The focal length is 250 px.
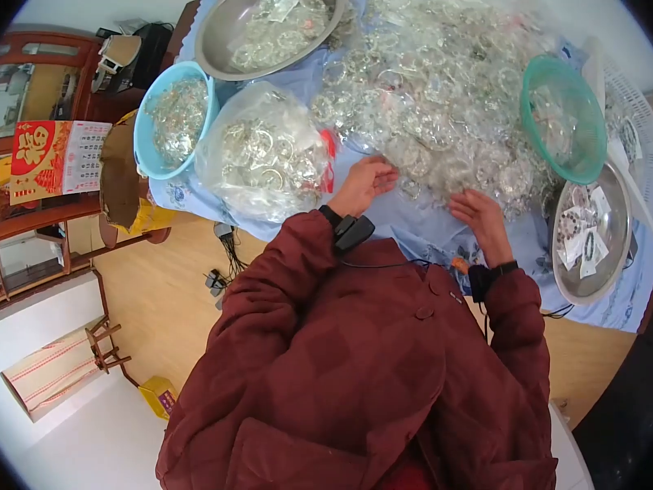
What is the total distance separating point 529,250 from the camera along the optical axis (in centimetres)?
44.6

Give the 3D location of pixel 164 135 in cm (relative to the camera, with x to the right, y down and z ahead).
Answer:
(-43.7, -29.4, 52.3)

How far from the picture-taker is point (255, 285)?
1.082 ft

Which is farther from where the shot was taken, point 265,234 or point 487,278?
point 265,234

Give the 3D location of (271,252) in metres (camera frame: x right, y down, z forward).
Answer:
(-0.081, 0.011, 0.365)

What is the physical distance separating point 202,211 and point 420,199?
55.5 cm

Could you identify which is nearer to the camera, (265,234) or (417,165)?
(417,165)

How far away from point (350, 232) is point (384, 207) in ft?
0.616

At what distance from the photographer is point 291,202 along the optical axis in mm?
546

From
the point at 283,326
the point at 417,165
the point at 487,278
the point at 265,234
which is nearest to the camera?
the point at 283,326

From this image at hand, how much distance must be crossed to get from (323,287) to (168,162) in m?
0.539

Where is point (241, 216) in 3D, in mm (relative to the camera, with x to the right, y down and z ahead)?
(-215, -71, 611)

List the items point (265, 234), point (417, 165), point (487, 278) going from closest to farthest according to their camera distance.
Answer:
point (487, 278) < point (417, 165) < point (265, 234)

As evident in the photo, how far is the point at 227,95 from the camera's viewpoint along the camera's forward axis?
0.427 meters

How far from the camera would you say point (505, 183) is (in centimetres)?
39.9

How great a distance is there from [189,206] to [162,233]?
1.214 metres

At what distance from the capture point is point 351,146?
0.495 m

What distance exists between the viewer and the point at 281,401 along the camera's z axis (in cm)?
15.2

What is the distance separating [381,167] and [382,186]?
47 millimetres

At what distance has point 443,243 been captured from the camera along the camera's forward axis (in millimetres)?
482

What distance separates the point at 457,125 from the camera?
38.6 centimetres

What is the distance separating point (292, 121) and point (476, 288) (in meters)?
0.490

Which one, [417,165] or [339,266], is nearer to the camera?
[339,266]
